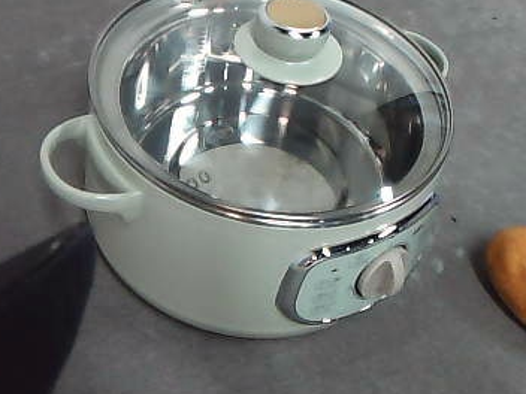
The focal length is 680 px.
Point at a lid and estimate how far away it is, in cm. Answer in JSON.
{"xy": [274, 133], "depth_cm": 56.7}
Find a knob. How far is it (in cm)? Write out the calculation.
Location: (380, 281)
Endpoints: (358, 288), (407, 264)
Size in the image = sqrt((407 - 358)^2 + (288 - 264)^2) = 55 px
Real size: about 3.4 cm
Depth = focal length * real size / size in the image = 680 * 3.4 / 55 = 42.0 cm
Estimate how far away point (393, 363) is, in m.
0.47
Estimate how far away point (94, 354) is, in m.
0.43
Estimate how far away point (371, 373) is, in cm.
45.9
